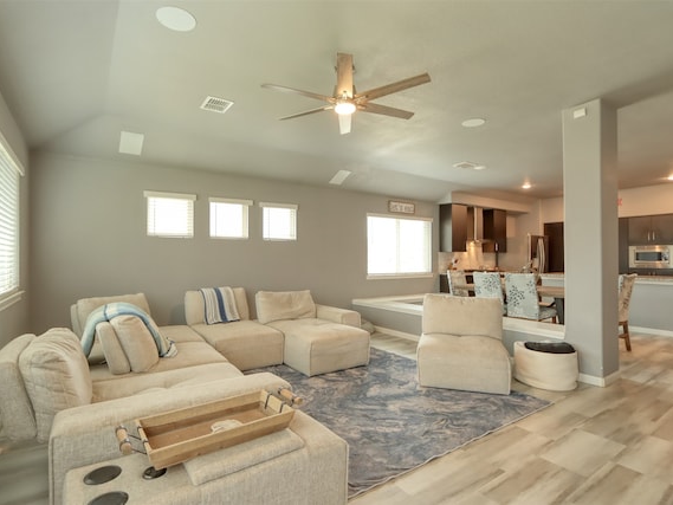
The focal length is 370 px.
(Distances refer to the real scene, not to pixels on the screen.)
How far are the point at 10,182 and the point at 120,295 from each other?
1824mm

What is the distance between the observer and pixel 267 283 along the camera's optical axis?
5.83 meters

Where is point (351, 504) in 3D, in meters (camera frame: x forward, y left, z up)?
(1.93, -0.08, -1.32)

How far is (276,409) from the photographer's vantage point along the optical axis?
1.68 metres

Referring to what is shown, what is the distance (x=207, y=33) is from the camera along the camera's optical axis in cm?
244

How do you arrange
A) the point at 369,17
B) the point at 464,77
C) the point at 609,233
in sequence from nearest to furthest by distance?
the point at 369,17, the point at 464,77, the point at 609,233

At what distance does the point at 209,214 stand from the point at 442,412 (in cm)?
401

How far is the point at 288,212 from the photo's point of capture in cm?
613

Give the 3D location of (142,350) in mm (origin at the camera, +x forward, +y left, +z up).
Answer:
(2883, 1518, -768)

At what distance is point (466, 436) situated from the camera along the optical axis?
2.64 meters

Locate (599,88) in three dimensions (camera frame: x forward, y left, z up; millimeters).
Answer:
(3297, -2365, 1481)

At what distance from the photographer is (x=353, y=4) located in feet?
7.10

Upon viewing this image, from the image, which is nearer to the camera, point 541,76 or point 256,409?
point 256,409

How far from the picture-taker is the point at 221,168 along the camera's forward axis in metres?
5.26

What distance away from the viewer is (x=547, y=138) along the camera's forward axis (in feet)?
15.4

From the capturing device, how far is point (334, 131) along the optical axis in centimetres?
443

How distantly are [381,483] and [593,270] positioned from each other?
116 inches

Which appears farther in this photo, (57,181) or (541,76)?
(57,181)

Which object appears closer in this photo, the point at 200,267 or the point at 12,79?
the point at 12,79

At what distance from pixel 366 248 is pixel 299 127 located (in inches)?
130

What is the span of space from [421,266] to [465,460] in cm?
595

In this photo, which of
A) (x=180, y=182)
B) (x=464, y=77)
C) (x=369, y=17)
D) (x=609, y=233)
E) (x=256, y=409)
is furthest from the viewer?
(x=180, y=182)

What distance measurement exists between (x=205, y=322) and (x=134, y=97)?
2.71 metres
